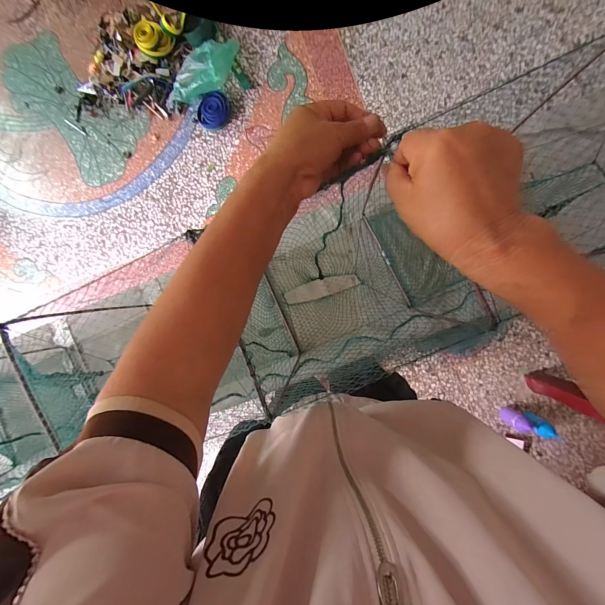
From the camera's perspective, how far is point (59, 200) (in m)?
1.314

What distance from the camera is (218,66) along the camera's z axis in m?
1.151

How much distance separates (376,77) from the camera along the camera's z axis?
1151 millimetres

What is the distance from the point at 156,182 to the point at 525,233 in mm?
1458

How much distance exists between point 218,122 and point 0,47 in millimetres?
1238

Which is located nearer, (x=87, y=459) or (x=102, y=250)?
(x=87, y=459)

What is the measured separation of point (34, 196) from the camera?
130.5 cm

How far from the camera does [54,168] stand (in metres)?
1.320

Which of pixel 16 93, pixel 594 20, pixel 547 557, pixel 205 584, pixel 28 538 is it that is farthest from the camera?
pixel 16 93

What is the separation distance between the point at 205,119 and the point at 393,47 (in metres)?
0.846

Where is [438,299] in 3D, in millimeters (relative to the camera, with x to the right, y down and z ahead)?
(243, -5, 494)

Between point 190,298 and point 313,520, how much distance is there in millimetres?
166

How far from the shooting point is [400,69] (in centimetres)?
113.9

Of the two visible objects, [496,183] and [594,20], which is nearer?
[496,183]

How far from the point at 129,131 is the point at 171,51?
0.391 meters

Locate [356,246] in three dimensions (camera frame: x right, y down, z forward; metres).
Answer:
(0.101, -0.104, 0.515)

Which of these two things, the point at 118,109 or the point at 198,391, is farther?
the point at 118,109

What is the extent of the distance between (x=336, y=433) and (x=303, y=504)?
0.091m

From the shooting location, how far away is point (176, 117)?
1.250 meters

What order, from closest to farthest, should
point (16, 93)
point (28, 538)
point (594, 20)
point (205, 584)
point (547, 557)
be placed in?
1. point (28, 538)
2. point (205, 584)
3. point (547, 557)
4. point (594, 20)
5. point (16, 93)

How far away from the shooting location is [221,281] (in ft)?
0.652

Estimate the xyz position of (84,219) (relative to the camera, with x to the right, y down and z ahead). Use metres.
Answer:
(-1.033, -0.392, 1.303)

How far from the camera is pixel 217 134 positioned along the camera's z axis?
1.231 m
